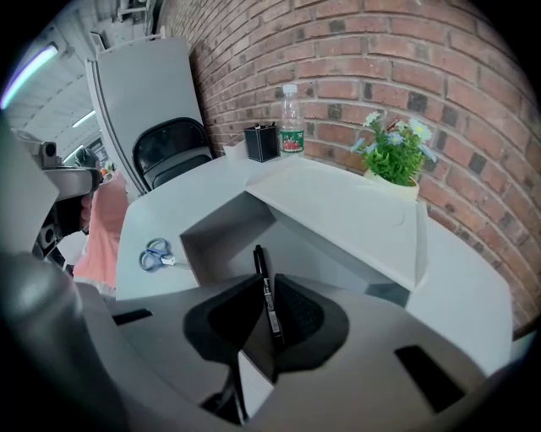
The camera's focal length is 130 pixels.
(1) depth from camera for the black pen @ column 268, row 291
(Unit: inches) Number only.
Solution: 5.3
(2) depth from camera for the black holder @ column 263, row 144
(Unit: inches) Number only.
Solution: 16.0
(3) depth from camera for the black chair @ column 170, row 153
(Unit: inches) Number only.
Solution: 21.3
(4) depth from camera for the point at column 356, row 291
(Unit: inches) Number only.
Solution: 4.8
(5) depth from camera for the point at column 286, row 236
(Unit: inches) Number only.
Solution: 7.5
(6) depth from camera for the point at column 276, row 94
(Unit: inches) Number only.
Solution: 13.0
